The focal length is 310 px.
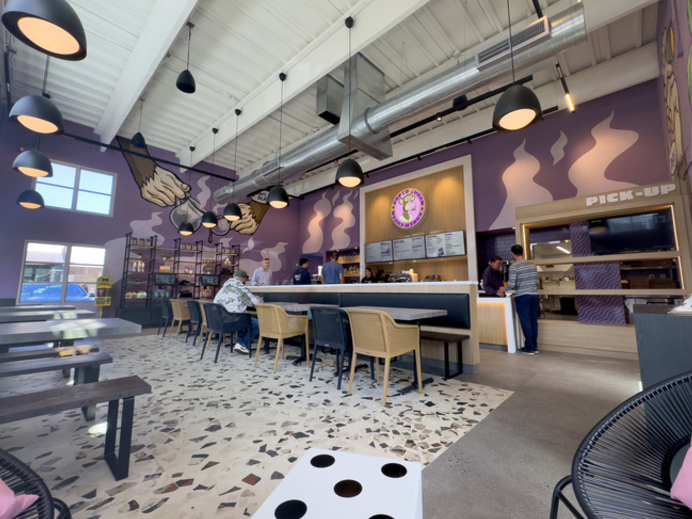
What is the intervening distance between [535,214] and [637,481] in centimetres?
550

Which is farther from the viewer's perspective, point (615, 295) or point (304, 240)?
point (304, 240)

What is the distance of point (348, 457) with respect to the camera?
112 centimetres

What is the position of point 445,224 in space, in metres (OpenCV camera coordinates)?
(2.52, -0.89, 7.54)

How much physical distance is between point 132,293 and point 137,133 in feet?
13.7

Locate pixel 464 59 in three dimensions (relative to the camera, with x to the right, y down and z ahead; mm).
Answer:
(2081, -3511, 5192)

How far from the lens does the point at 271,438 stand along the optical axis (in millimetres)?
2235

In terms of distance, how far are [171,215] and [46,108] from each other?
21.0 ft

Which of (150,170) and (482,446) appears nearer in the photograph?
(482,446)

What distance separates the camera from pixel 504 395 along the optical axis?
294cm

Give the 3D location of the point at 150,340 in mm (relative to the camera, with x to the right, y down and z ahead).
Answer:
(-4010, 1653, 6582)

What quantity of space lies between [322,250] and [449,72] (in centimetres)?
738

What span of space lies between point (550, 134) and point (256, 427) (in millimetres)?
7107

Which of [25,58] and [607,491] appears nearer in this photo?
[607,491]

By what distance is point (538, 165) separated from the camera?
6.07 meters

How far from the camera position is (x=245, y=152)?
31.7 feet

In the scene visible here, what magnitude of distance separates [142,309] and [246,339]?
186 inches

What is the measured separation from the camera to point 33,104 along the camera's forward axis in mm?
3354

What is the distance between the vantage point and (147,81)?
5.68 m

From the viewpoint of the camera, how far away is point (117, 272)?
28.0 ft

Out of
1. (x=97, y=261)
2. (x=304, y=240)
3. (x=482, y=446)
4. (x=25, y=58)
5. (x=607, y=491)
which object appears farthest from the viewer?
(x=304, y=240)

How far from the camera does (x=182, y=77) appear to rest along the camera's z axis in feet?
16.3

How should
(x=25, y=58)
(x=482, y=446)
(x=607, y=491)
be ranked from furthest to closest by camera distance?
(x=25, y=58) → (x=482, y=446) → (x=607, y=491)
